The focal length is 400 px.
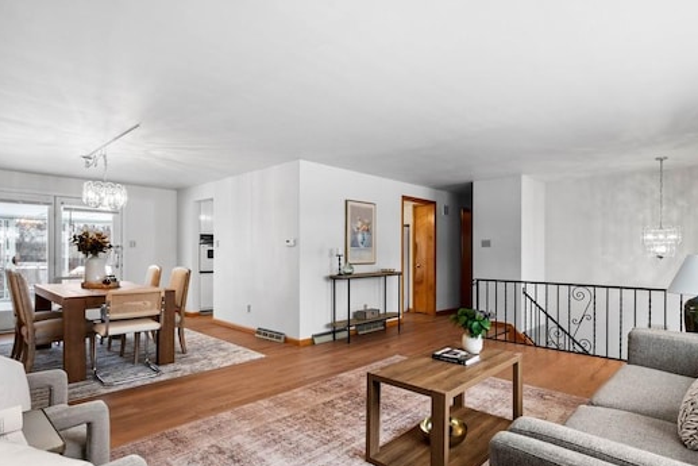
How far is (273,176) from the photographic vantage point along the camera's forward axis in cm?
565

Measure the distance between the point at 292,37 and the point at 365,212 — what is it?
3.95 m

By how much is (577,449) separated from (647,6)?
6.63ft

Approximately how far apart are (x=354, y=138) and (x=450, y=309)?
15.4 feet

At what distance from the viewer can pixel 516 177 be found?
617cm

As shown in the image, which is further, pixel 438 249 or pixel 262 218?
pixel 438 249

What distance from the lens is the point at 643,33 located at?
6.98ft

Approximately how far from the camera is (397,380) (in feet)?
7.03

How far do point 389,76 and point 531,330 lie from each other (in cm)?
533

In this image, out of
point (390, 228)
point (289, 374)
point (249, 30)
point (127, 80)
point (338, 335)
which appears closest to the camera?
point (249, 30)

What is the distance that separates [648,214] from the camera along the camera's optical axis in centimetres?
588

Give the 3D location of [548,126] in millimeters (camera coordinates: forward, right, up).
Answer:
(3704, 1861, 984)

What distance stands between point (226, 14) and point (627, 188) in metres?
6.35

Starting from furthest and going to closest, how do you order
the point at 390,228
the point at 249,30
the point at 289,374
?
the point at 390,228 → the point at 289,374 → the point at 249,30

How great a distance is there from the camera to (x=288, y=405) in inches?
122

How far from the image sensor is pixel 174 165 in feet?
18.4

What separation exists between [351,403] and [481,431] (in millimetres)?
1056

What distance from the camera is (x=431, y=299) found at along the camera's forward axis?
742cm

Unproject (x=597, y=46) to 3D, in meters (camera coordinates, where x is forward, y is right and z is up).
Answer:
(2.28, 1.42, 1.05)

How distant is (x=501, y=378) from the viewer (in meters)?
3.59

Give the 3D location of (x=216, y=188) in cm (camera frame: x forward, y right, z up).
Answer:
(684, -217, 72)

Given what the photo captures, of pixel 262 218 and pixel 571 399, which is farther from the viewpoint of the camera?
pixel 262 218

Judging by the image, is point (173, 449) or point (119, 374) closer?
point (173, 449)
